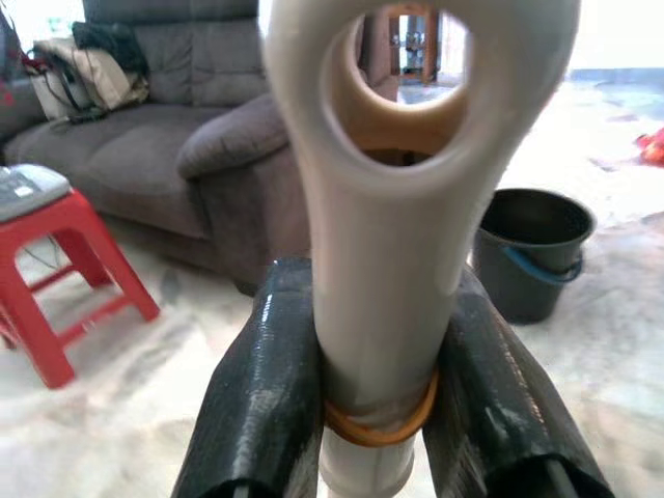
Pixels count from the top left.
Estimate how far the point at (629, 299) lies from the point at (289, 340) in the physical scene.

~129 cm

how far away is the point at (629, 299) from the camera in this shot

~109 cm

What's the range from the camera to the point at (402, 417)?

~7 cm

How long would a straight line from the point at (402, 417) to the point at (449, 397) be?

~1 cm

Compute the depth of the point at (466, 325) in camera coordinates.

~7 cm

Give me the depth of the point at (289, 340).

~6 cm

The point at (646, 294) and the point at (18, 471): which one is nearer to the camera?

the point at (18, 471)

